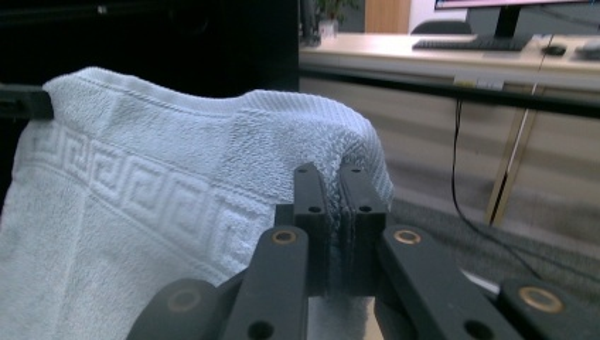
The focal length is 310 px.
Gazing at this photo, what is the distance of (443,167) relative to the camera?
4.584 ft

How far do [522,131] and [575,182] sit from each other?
0.909 ft

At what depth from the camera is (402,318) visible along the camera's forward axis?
6.6 cm

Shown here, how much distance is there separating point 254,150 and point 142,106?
0.294 feet

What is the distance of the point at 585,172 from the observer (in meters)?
1.121

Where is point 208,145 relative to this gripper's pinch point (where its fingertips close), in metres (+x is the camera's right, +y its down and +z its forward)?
(-0.057, -0.020, 0.052)

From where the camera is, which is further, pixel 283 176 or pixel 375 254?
pixel 283 176

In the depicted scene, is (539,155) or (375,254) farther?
(539,155)

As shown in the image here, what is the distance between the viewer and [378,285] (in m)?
0.078

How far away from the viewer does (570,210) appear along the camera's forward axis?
3.983 ft

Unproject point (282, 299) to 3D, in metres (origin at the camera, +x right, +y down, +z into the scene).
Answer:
(-0.003, 0.022, 0.053)

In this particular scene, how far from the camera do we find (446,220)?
147.1 cm

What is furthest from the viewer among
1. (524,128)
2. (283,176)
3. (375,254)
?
(524,128)

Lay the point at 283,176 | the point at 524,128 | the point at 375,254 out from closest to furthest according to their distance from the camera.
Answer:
the point at 375,254
the point at 283,176
the point at 524,128

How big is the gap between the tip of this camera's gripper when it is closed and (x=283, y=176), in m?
0.025

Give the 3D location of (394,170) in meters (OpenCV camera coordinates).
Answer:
(0.477, 0.005, 1.551)

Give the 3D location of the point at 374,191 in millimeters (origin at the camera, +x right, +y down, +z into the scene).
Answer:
(21, 6, 88)

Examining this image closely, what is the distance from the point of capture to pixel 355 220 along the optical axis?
0.078 m

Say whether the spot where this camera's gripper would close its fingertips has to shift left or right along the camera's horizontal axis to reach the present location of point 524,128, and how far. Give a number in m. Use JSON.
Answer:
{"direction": "right", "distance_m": 0.835}

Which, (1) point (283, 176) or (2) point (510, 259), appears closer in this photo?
(1) point (283, 176)

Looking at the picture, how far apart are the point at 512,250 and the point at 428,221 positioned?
1.152 ft

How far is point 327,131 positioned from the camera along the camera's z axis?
0.128 meters

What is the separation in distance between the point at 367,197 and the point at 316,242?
19 mm

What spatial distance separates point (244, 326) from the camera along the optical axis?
48mm

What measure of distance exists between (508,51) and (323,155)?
141.1 cm

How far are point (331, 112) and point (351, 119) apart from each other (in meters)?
0.011

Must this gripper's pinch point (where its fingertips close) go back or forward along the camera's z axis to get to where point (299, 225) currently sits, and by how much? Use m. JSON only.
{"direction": "back", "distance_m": 0.034}
